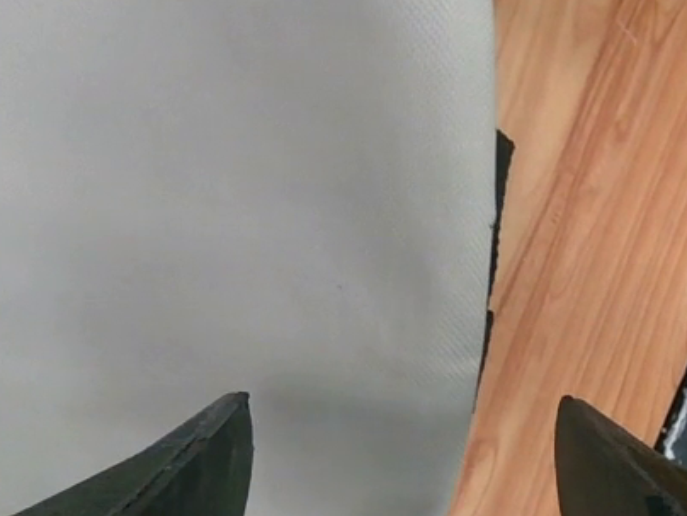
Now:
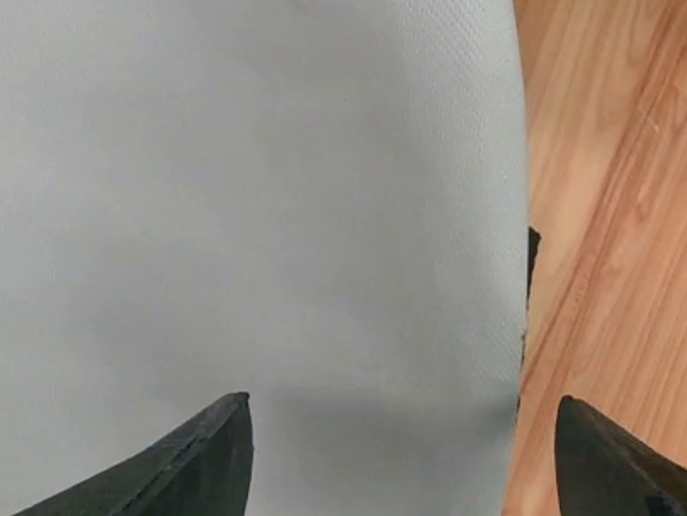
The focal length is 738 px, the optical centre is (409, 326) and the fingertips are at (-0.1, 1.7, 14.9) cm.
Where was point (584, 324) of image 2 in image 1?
[561, 246]
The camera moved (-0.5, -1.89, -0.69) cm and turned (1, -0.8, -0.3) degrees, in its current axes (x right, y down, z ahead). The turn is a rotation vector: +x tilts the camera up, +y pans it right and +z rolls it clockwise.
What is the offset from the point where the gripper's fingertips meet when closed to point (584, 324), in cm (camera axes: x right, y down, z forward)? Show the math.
Match in image 1: (561, 246)
Lens distortion: small
With the camera's turn undone = (561, 246) rotated by (-1, 0.8, 0.3) degrees = (572, 260)
Parallax in y = 260 - 324 = -64 px
Pixels from centre = 260 - 326 = -66 px
Depth = (focal length × move down - pixels from centre × move ahead) / parallax = (738 × (-1.89) - (-66) × (-0.69)) / (-64) = (-1394.82 - 45.54) / (-64) = -1440.36 / (-64) = 22.5 cm
Right of the camera = (x - centre x) × depth / focal length = (584 - 409) × 22.5 / 738 = 5.3 cm
Down from the camera = (y - centre y) × depth / focal length = (324 - 326) × 22.5 / 738 = -0.1 cm
Offset = (right, down, depth) - fingertips = (5.3, -0.1, 22.5) - (-0.1, 1.7, 14.9) = (5.4, -1.8, 7.6) cm
Would closing now pinch that exact spot? no
